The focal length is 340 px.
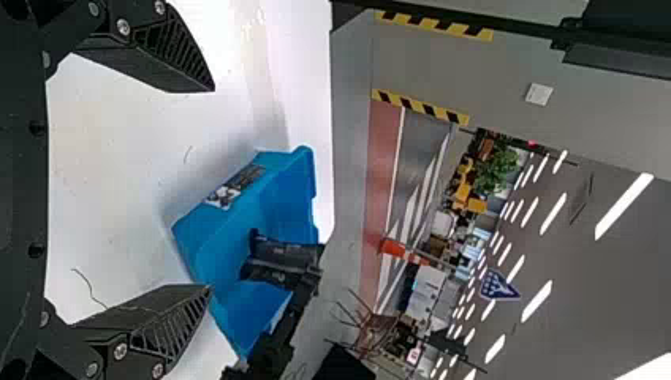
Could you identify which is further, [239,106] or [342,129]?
[342,129]

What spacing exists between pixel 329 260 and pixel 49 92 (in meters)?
3.245

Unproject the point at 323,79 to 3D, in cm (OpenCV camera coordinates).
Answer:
(-2.2, -19.5, 61.3)

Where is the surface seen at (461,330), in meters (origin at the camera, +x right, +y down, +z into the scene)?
(3.011, 3.401, 8.182)

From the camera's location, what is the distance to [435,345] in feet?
23.500

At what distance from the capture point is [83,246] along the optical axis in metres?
0.332

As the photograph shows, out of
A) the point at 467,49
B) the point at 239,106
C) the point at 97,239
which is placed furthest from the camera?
the point at 467,49

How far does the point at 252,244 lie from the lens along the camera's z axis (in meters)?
0.585

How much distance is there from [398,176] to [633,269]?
102.40 inches

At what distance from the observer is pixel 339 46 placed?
6.874ft

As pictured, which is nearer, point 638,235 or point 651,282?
point 651,282

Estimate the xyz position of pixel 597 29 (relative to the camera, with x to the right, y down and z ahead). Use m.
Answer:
(0.950, -0.580, 1.233)

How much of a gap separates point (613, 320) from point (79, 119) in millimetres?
4442

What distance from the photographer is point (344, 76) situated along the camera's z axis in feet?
7.517

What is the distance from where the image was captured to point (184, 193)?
423mm

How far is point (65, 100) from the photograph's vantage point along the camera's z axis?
0.278 m

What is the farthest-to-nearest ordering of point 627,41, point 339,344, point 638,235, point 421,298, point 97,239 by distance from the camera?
point 421,298 → point 339,344 → point 638,235 → point 627,41 → point 97,239

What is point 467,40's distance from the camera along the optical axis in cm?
216.0

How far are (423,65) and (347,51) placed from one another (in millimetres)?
581

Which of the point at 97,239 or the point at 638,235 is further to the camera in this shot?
the point at 638,235

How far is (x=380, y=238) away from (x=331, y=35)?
11.048 feet

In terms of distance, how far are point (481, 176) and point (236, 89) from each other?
9.873 m

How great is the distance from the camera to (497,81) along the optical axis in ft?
7.263
